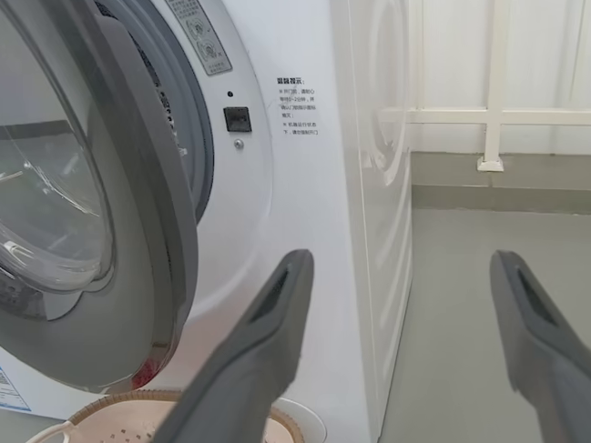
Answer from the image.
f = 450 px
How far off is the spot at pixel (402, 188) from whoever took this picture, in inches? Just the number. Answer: 26.3
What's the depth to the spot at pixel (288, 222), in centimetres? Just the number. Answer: 42.0
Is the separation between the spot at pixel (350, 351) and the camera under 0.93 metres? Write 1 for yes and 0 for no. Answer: 1
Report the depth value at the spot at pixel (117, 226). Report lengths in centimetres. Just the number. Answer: 32.7
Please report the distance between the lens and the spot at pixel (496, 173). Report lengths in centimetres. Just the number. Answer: 113.2
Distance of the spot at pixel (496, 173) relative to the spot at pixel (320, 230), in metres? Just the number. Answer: 0.896
